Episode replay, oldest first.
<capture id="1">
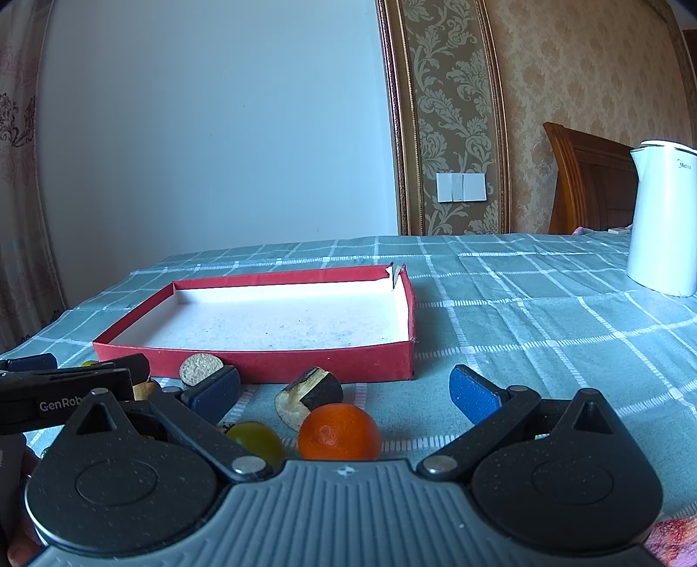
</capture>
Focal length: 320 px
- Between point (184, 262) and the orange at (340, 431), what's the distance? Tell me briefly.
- About 685 mm, straight-line.
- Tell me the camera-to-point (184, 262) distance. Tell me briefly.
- Around 706 mm.
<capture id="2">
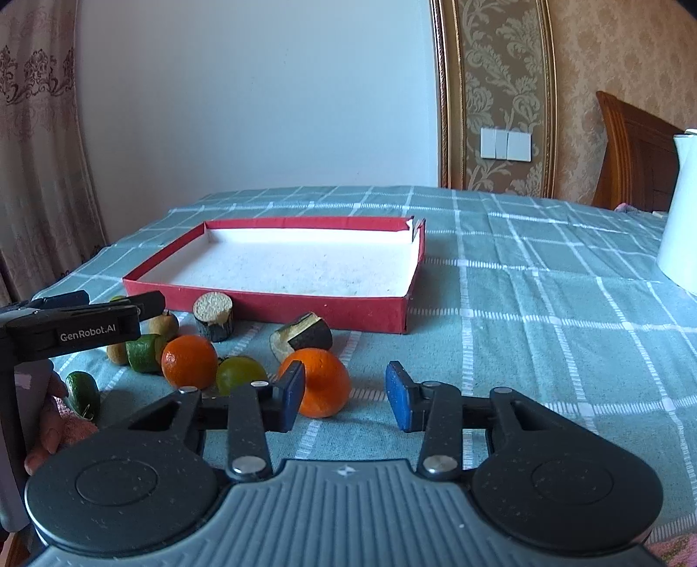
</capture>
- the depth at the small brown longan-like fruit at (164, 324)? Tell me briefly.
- 261 mm, roughly.
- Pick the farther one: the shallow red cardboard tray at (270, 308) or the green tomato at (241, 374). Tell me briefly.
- The shallow red cardboard tray is deeper.
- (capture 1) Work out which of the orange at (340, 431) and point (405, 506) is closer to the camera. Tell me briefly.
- That would be point (405, 506).
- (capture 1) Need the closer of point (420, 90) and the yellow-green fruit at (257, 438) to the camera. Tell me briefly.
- Closer: the yellow-green fruit at (257, 438)
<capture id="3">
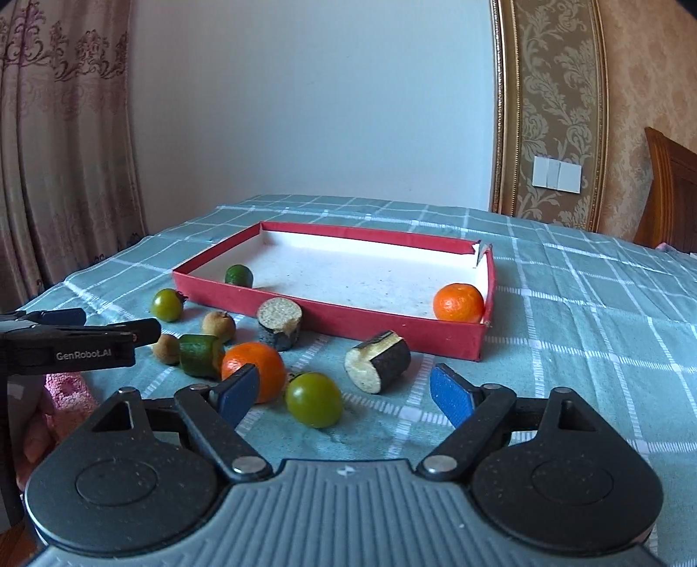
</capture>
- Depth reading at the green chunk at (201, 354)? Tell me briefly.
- Roughly 214 mm from the viewpoint.
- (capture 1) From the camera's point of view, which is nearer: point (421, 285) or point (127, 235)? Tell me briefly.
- Should be point (421, 285).
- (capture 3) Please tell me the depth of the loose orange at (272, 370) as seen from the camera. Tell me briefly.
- 199 mm.
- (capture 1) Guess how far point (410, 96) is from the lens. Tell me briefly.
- Its depth is about 808 mm.
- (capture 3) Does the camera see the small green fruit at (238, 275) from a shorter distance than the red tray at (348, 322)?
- no
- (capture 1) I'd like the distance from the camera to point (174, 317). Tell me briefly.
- Around 385 mm.
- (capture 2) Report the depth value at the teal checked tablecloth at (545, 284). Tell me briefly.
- Estimated at 311 mm.
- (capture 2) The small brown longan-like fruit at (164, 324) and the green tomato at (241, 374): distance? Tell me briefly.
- Somewhere around 121 mm.
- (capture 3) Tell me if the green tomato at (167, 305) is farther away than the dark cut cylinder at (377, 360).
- yes
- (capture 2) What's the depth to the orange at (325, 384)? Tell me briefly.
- Roughly 175 mm.
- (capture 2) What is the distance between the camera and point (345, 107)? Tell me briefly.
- About 843 mm.
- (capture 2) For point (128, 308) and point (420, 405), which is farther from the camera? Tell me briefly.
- It would be point (128, 308).
